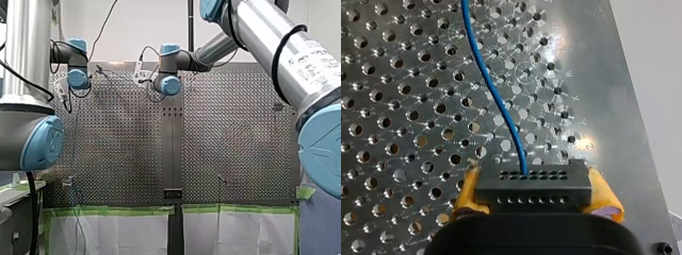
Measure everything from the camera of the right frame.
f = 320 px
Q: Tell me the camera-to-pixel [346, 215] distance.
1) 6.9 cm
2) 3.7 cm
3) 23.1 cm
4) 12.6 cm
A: 3) 23.1 cm
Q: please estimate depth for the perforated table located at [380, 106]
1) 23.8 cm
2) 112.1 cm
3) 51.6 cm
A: 1) 23.8 cm
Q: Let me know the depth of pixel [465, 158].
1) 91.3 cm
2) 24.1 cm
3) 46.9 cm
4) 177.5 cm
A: 2) 24.1 cm
